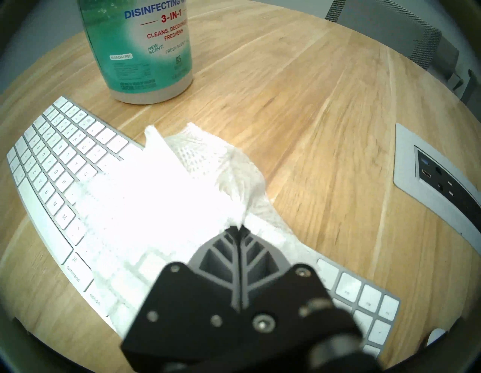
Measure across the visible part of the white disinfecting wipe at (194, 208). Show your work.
True size ≈ 15.2 cm
Endpoints: (78, 254), (264, 182)
Size in the image = √((264 − 78)² + (254 − 182)²) = 199 px
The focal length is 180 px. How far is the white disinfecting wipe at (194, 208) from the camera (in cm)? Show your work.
Distance from the camera = focal length × true size / size in the image = 180 × 15.2 / 199 = 13.7 cm
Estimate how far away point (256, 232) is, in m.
0.130
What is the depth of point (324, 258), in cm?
12.0
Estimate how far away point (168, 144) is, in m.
0.172
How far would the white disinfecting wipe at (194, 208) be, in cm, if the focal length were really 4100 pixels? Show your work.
Distance from the camera = focal length × true size / size in the image = 4100 × 15.2 / 199 = 313.2 cm
